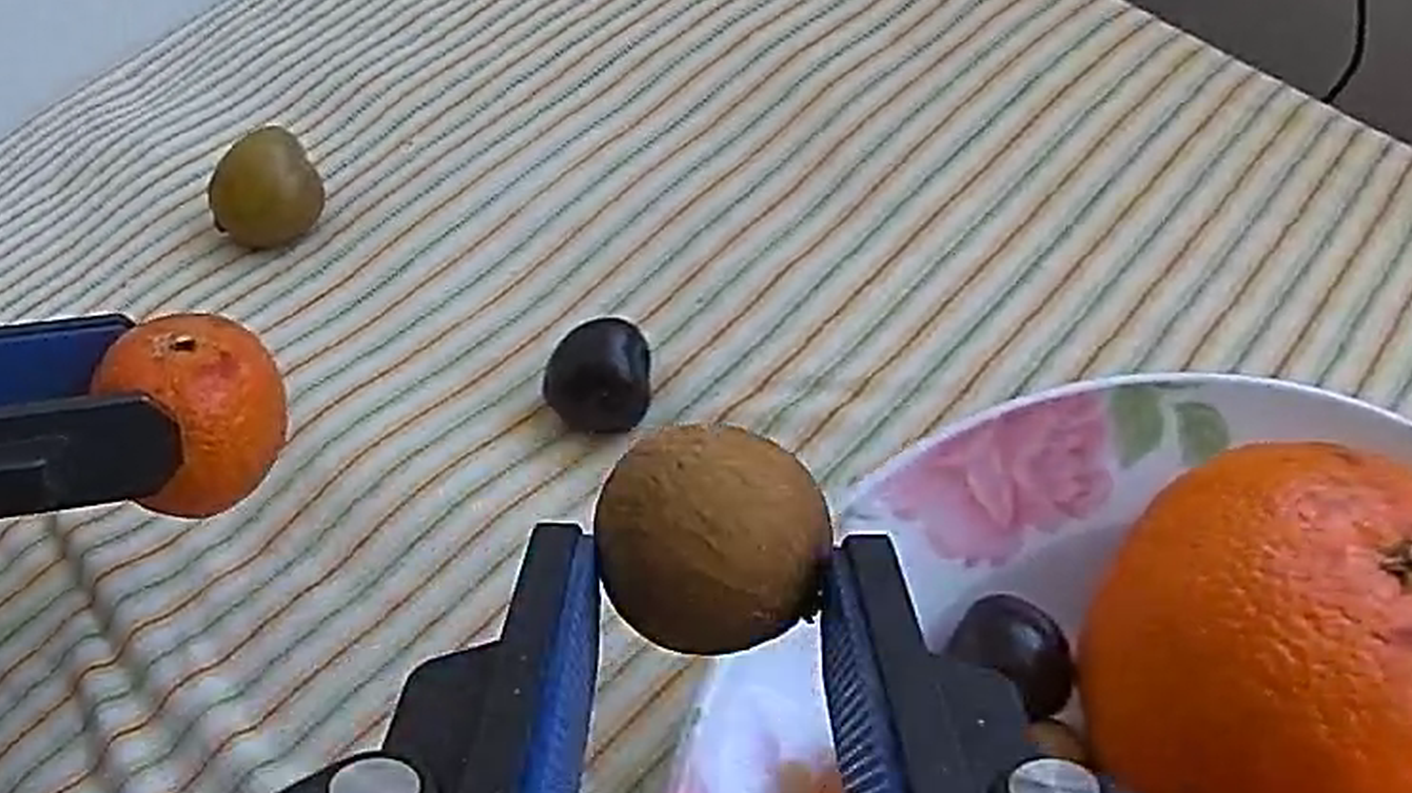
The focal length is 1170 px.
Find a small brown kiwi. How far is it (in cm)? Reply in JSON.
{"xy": [714, 531], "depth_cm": 11.3}
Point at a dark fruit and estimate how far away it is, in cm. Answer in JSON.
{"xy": [598, 385], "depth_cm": 25.5}
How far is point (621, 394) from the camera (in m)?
0.255
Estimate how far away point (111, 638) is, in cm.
22.9
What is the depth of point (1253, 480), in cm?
16.5
